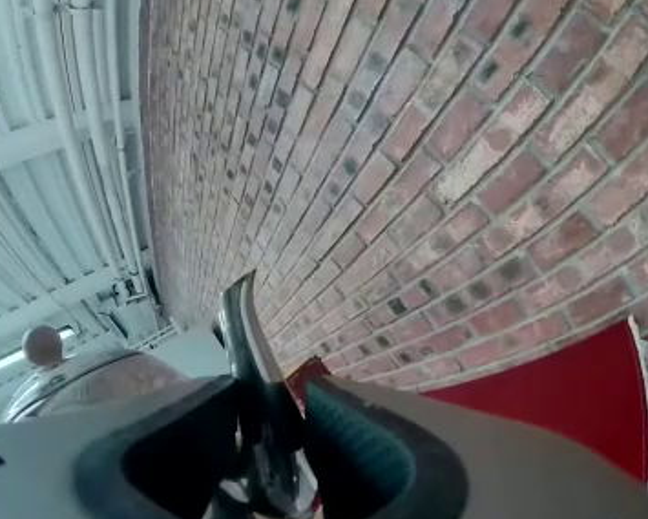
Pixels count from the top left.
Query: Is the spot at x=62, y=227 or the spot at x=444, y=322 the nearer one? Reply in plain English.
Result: It looks like the spot at x=444, y=322 is nearer.
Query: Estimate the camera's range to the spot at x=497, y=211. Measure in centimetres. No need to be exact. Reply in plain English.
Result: The spot at x=497, y=211 sits about 41 cm away.
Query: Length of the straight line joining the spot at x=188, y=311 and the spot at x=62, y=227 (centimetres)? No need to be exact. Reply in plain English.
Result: Roughly 133 cm.
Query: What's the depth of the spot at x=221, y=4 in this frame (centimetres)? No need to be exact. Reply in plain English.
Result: That's 53 cm.
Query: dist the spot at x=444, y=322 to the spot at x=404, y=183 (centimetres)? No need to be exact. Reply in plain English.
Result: Around 30 cm.
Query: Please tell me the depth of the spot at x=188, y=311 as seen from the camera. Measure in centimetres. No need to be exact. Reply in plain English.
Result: The spot at x=188, y=311 sits about 218 cm away.
